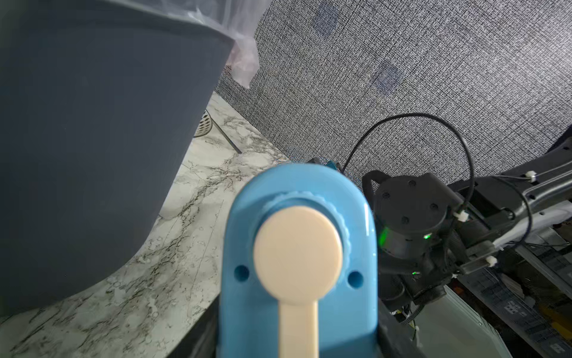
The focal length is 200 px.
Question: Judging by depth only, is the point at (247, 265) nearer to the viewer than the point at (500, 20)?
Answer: yes

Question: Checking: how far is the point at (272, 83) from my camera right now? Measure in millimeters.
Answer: 645 mm

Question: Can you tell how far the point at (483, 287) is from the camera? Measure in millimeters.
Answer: 1423 mm

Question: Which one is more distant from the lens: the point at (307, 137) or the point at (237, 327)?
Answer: the point at (307, 137)

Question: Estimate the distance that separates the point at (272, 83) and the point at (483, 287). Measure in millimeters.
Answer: 1910 mm

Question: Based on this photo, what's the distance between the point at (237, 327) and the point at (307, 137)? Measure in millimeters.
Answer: 631 mm

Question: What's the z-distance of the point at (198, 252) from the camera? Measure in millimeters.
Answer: 259 mm

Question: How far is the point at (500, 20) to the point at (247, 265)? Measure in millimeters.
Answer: 698 mm

